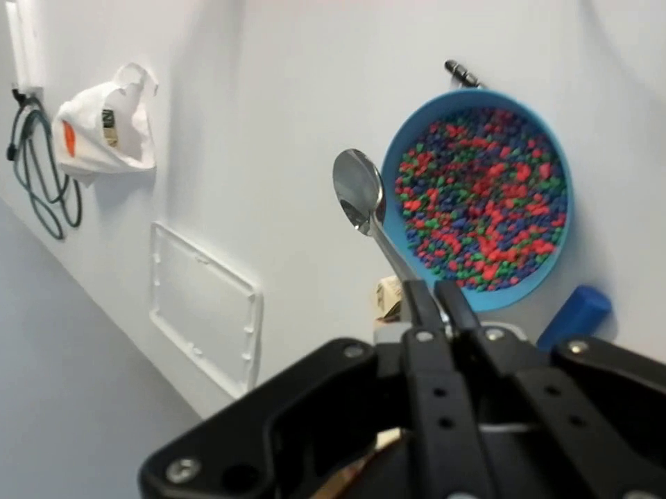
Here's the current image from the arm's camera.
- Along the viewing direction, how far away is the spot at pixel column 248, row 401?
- Approximately 4.0 in.
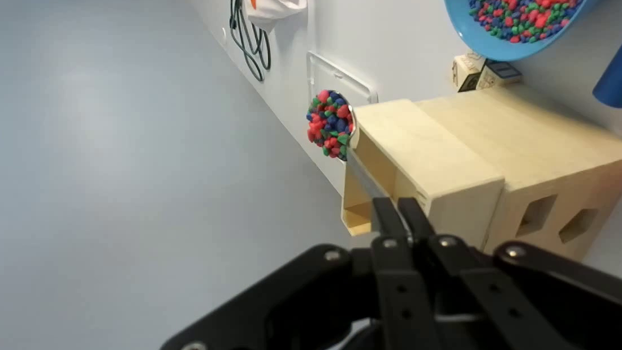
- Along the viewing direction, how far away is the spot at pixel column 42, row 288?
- Approximately 32.4 in.
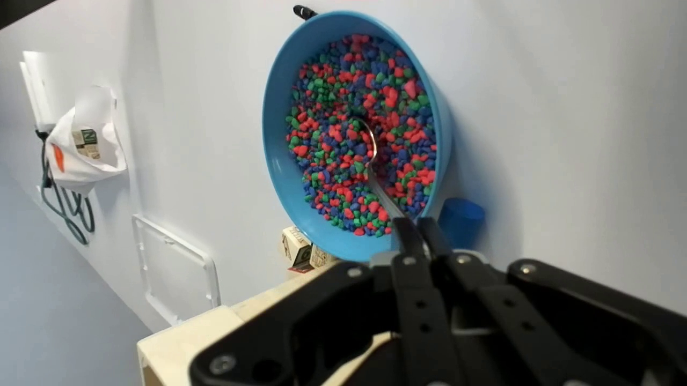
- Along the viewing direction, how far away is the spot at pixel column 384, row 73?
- Approximately 10.7 in.
